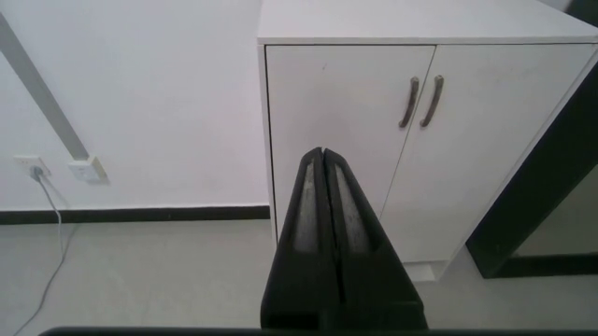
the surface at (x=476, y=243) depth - 111.8 centimeters
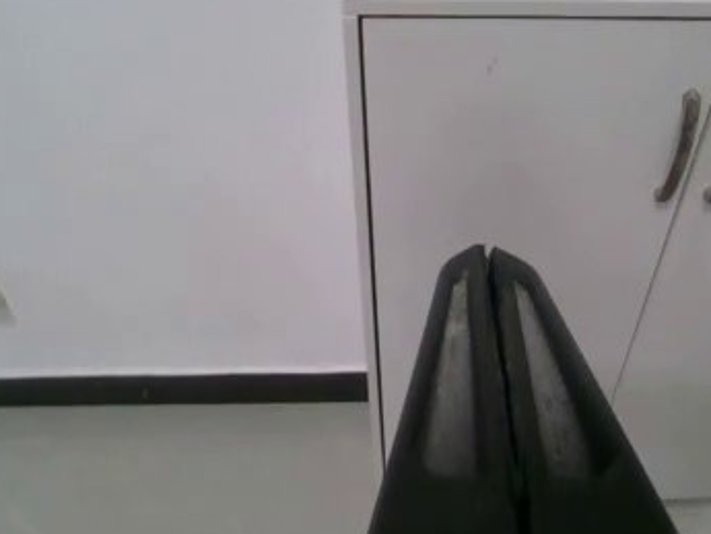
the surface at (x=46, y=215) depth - 100.7 centimeters
